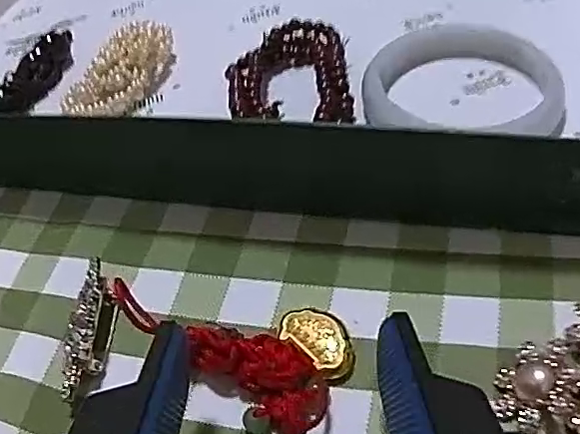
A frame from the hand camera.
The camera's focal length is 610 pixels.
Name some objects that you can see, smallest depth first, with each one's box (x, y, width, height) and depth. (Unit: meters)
- silver brooch: [62, 258, 55, 145], 0.153 m
- white jade bangle: [361, 24, 205, 113], 0.216 m
- dark red bead bracelet: [226, 19, 128, 105], 0.222 m
- pearl bracelet: [61, 22, 115, 95], 0.233 m

